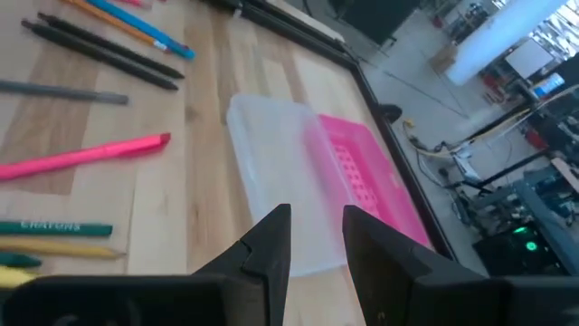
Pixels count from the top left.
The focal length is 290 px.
What distance is the spot at pixel (378, 277) from the camera at?
(1) 157 millimetres
(2) 75 millimetres
=> (2) 75 millimetres
how far is it the spot at pixel (535, 234) to the box located at (270, 181)
(1) 5032 millimetres
(2) 2710 millimetres
=> (2) 2710 millimetres
Which object has the greater depth, the box located at (270, 181) or the spot at pixel (535, 234)?
(1) the spot at pixel (535, 234)
(2) the box located at (270, 181)
=> (1) the spot at pixel (535, 234)
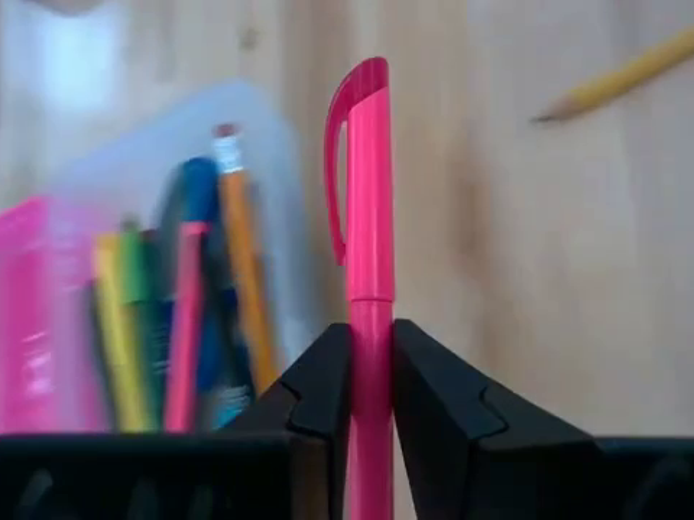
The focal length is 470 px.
What distance is the bright pink plastic pen located at (365, 246) from the camera at?
(1) 179 millimetres
(2) 102 millimetres
=> (2) 102 millimetres
how far is it the bright pink plastic pen located at (365, 246) to the spot at pixel (103, 341)
(1) 161 millimetres
(2) 451 millimetres
(3) 227 millimetres
(4) 320 millimetres
=> (1) 161 millimetres
Which object has the greater depth, the spot at pixel (622, 45) or the spot at pixel (58, 161)?
(1) the spot at pixel (58, 161)
(2) the spot at pixel (622, 45)
=> (1) the spot at pixel (58, 161)
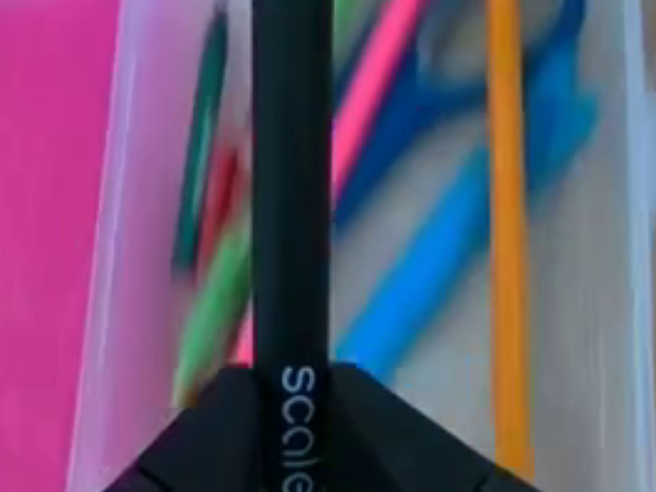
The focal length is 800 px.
What distance is the black pen located at (290, 110) from the camera at?
(1) 177 millimetres
(2) 92 millimetres
=> (2) 92 millimetres
how far is it the black pen located at (290, 110) to the spot at pixel (276, 169)
Answer in mm.
=> 7 millimetres
Which object has the greater depth, the spot at pixel (276, 169) or the spot at pixel (18, 283)?
(1) the spot at pixel (18, 283)
(2) the spot at pixel (276, 169)
=> (1) the spot at pixel (18, 283)
